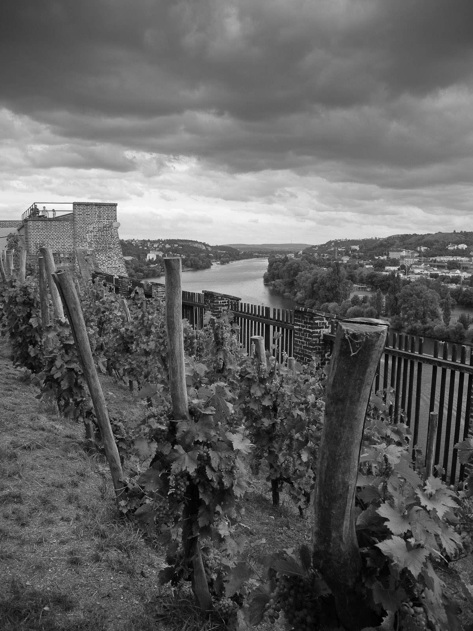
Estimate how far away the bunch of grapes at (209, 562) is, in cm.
293.6
